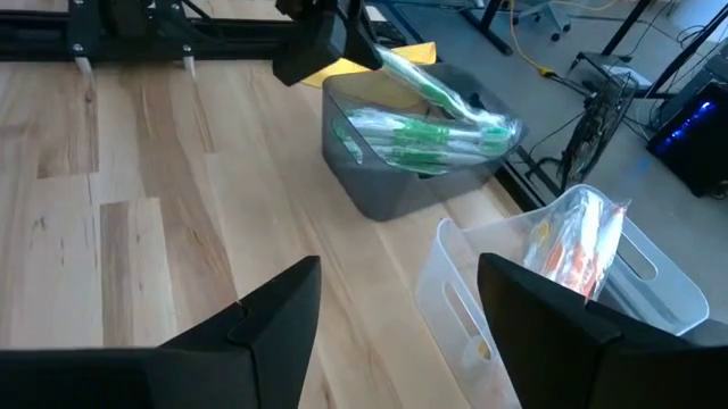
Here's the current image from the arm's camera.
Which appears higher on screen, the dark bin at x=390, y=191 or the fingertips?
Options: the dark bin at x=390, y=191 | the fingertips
the dark bin at x=390, y=191
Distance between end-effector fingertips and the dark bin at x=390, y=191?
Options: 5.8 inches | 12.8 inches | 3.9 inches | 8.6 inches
8.6 inches
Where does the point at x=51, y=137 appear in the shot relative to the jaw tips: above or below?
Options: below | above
above
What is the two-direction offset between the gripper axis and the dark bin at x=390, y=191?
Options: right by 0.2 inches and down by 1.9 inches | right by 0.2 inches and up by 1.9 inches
right by 0.2 inches and down by 1.9 inches
